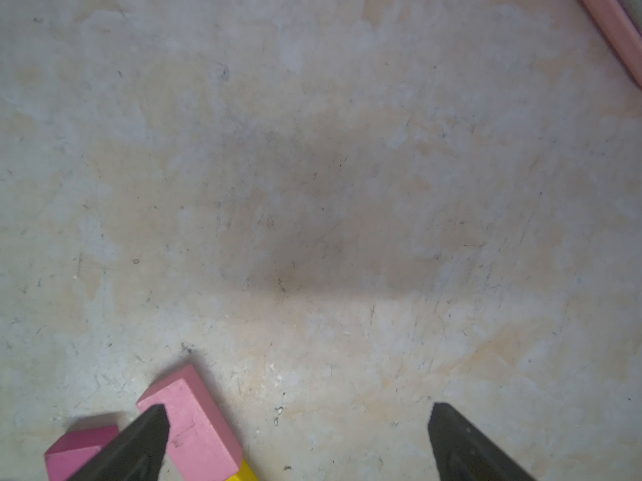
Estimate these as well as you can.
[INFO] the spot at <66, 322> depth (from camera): 13 centimetres
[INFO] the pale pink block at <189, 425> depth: 13 centimetres
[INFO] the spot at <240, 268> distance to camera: 15 centimetres
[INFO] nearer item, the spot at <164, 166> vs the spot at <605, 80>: The spot at <164, 166>
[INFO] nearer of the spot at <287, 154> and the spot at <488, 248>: The spot at <287, 154>
